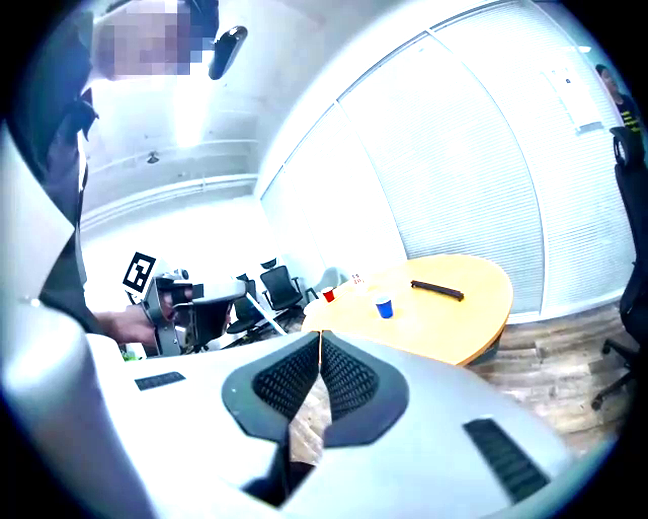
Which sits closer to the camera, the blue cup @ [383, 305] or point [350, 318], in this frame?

The blue cup @ [383, 305]

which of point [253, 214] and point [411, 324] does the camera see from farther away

Point [253, 214]

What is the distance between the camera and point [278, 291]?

2.66 m

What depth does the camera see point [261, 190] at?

2.59 m

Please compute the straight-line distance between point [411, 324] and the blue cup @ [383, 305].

0.12 m

